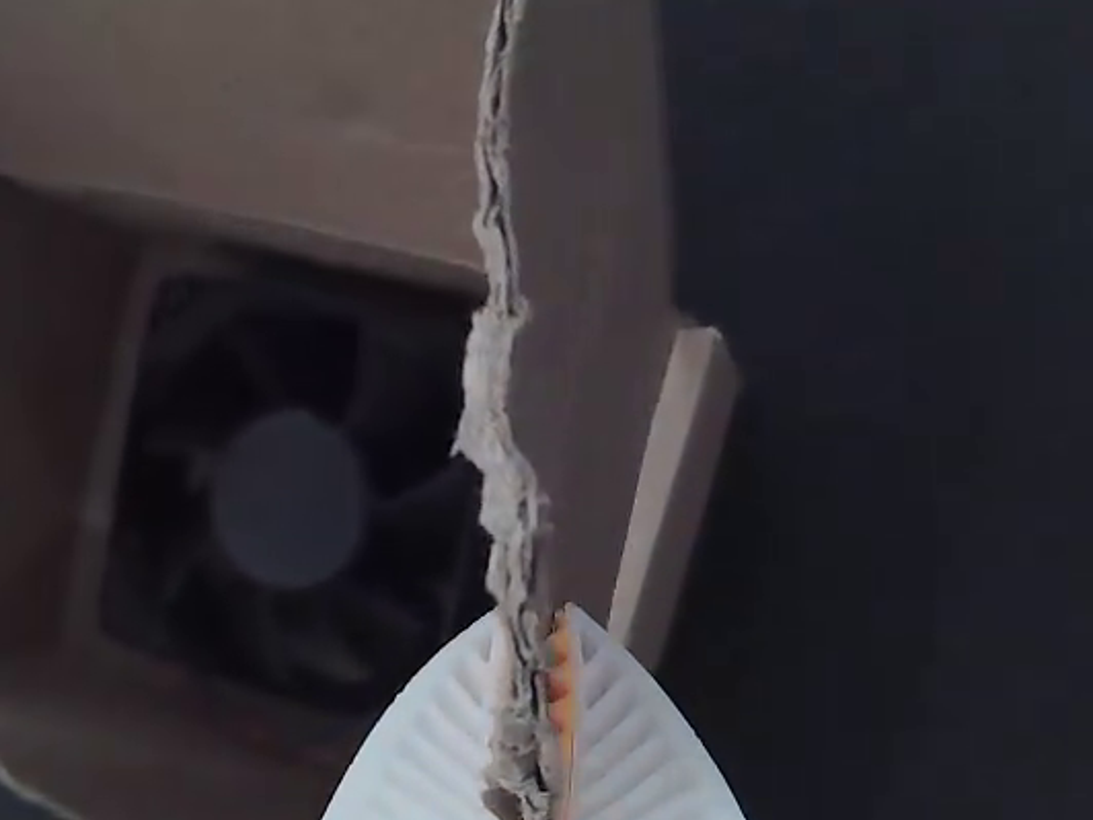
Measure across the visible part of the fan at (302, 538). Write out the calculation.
Actual size ≈ 10.1 cm
Edges: (277, 693), (344, 287)
Size in the image = √((344 - 277)² + (693 - 287)²) = 411 px
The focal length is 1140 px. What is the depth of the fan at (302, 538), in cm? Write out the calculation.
Depth = focal length × actual size / size in the image = 1140 × 10.1 / 411 = 28.0 cm
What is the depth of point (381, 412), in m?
0.259
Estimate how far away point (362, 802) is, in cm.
11.4
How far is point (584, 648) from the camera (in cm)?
12.5
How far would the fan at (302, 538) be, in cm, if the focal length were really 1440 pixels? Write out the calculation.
Depth = focal length × actual size / size in the image = 1440 × 10.1 / 411 = 35.4 cm
